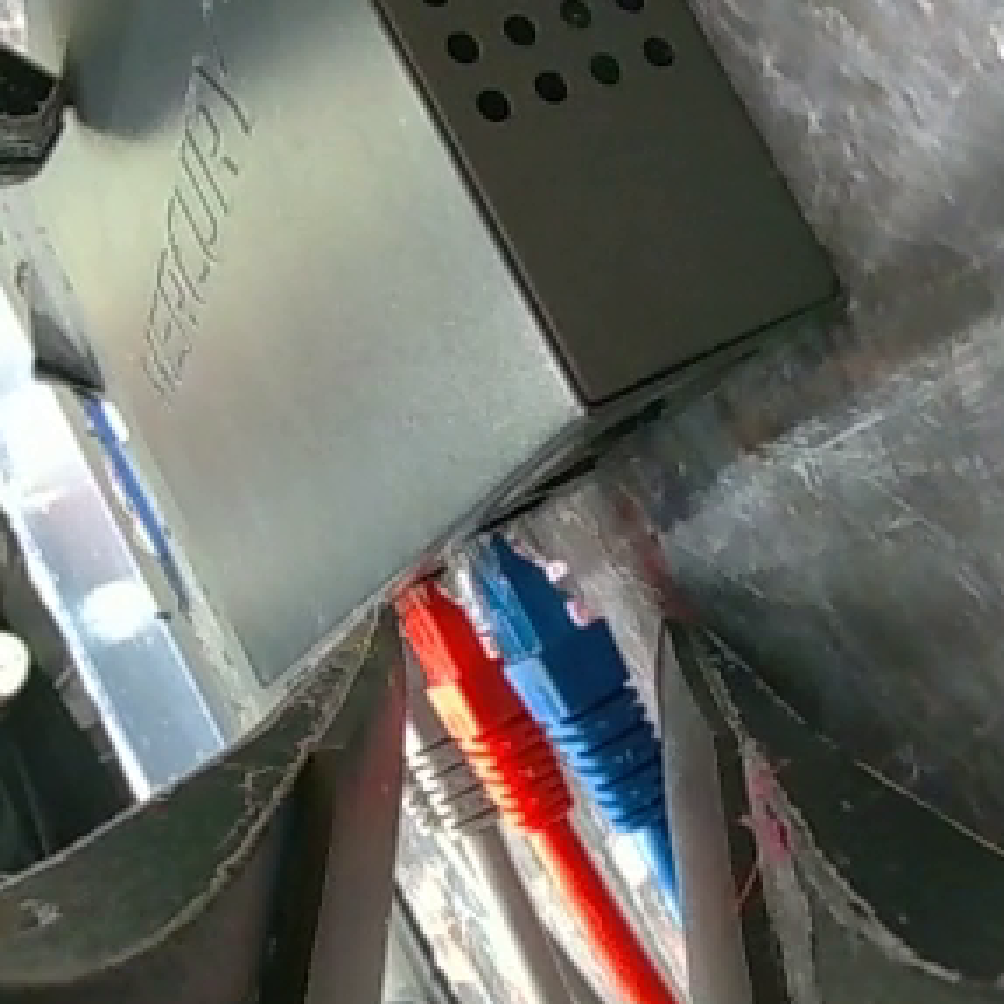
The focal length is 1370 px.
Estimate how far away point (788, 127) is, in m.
0.104
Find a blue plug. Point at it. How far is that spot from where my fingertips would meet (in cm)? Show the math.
Where the fingertips would meet: pixel (535, 663), depth ≈ 14.9 cm
Blue plug: pixel (564, 662), depth ≈ 14.8 cm
Forward = object depth − fingertip depth = 14.8 − 14.9 = -0.1 cm
Right of the fingertips ≈ 0.3 cm
Down from the fingertips ≈ 0.0 cm
Distance = √(forward² + right² + down²) = √((-0.1)² + 0.3² + 0.0²) = 0.3 cm
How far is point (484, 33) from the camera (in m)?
0.101
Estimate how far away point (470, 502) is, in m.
0.122
